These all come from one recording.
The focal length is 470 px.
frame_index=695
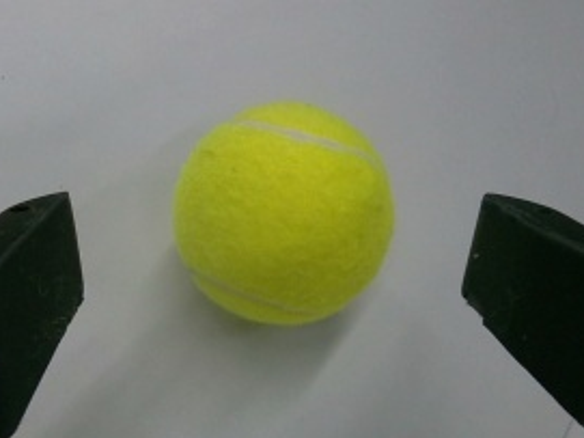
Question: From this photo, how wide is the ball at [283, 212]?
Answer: about 6.1 cm

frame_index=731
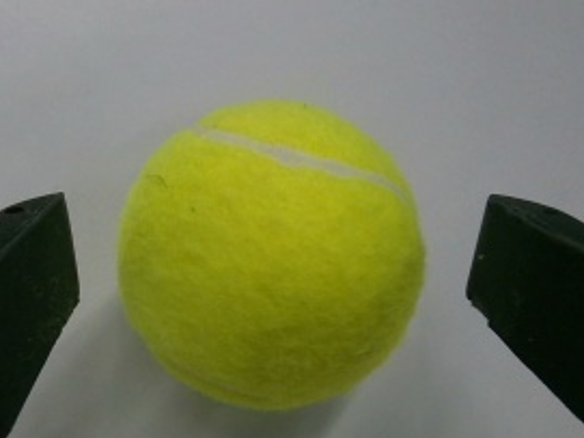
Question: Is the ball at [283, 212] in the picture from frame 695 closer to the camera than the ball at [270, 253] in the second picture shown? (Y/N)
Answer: N

